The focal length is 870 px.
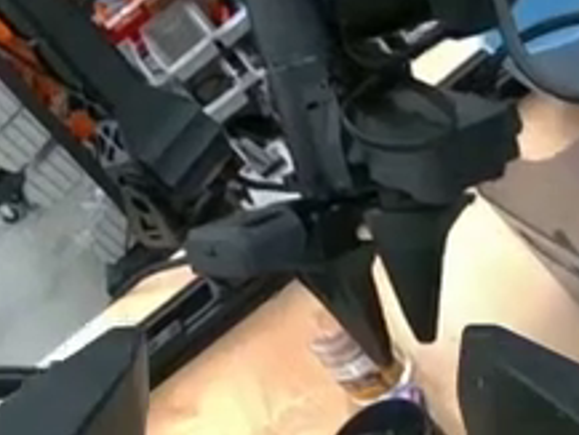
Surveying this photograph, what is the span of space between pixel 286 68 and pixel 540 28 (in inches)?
8.83

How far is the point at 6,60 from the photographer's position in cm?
246.0

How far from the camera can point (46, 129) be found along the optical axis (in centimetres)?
260.5

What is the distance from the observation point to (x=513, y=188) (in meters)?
0.47

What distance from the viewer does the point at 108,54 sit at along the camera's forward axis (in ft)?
1.86

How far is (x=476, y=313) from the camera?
508 mm

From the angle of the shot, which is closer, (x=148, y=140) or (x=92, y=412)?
(x=92, y=412)

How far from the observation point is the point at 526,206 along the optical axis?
0.47m

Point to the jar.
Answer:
(361,361)

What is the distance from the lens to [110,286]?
9.512 ft

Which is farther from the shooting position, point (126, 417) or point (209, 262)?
point (209, 262)

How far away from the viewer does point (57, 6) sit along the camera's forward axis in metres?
0.55

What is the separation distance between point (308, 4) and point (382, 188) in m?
0.09

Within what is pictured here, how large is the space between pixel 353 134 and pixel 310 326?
0.812ft

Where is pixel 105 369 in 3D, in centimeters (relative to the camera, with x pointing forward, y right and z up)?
(8.9, -1.9, -1.6)

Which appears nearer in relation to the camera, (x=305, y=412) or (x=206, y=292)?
(x=305, y=412)

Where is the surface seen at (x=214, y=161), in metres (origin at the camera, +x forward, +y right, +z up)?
(0.614, -0.055, 0.040)

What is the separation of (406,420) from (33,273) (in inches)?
137.02
